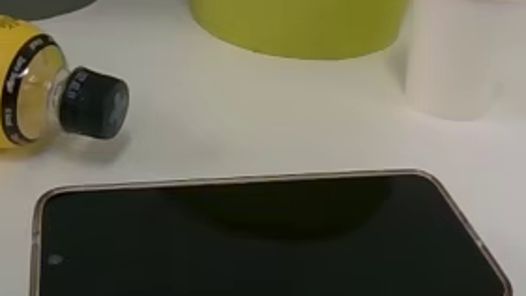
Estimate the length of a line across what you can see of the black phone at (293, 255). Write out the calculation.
Physical size: about 16.2 cm
Endpoints: (33, 281), (478, 237)
Size in the image = sqrt((478 - 33)^2 + (281 - 237)^2) = 447 px
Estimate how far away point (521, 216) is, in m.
0.361
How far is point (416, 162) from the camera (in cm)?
39.6
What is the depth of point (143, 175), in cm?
35.9
